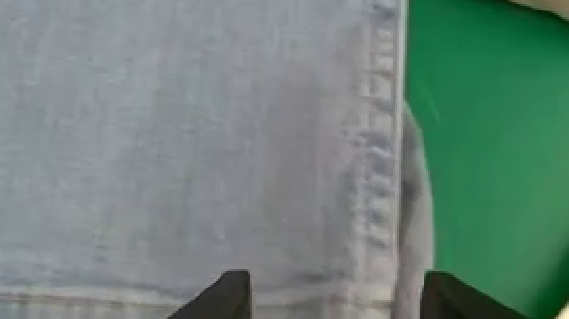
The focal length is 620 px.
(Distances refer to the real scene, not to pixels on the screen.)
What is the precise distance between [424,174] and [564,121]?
8.3cm

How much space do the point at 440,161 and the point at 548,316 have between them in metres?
0.067

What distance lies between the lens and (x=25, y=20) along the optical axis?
197 mm

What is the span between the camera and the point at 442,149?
23.4cm

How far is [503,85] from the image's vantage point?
0.252 meters

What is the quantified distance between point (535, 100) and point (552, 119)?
0.033 ft

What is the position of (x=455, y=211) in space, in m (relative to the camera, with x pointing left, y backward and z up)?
(-0.061, -0.225, -0.019)

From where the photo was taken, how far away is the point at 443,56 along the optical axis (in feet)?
0.820

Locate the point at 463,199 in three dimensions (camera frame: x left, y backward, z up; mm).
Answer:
(-65, -228, -15)

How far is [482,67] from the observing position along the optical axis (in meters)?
0.253

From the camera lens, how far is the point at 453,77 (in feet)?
0.812

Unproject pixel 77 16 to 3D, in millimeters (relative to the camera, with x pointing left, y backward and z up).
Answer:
(68, -202, 47)

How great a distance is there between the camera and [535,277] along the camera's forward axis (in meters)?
0.224

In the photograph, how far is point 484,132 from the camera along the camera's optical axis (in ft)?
0.792

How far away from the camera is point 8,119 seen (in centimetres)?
18.3
